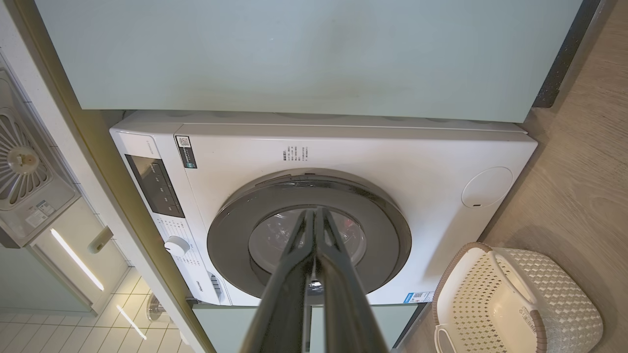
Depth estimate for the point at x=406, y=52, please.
About 36.1 centimeters
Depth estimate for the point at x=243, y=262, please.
About 60.1 centimeters
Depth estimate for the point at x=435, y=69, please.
About 37.7 centimeters
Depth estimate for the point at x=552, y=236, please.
About 44.9 centimeters
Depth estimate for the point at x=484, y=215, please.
About 57.3 centimeters
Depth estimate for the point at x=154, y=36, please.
About 33.9 centimeters
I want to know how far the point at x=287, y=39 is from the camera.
About 34.5 centimeters
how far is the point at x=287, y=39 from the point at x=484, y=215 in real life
About 58.5 centimeters
